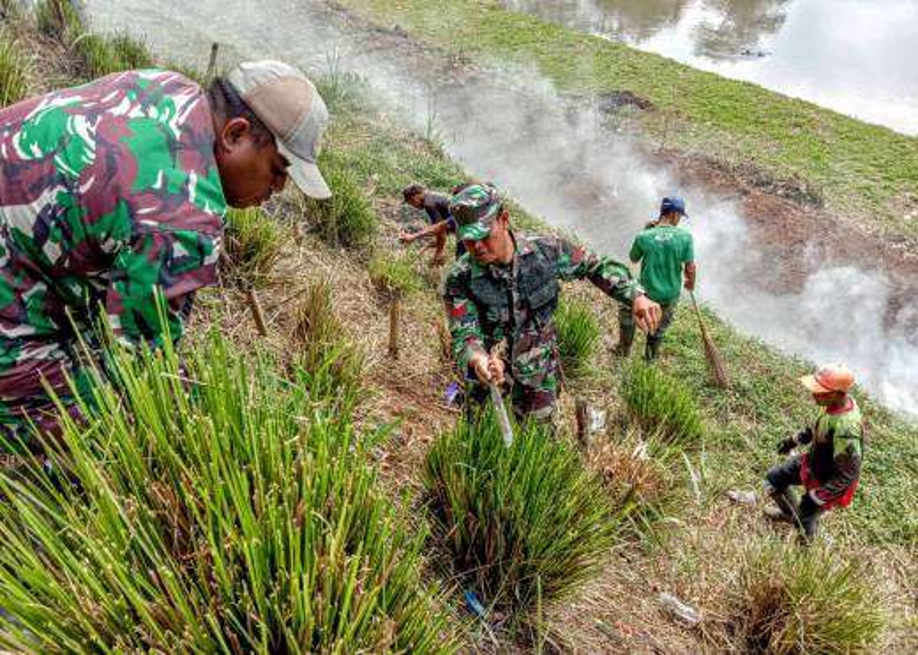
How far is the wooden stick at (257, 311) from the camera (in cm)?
336.3
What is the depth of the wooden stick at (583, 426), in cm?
321.7
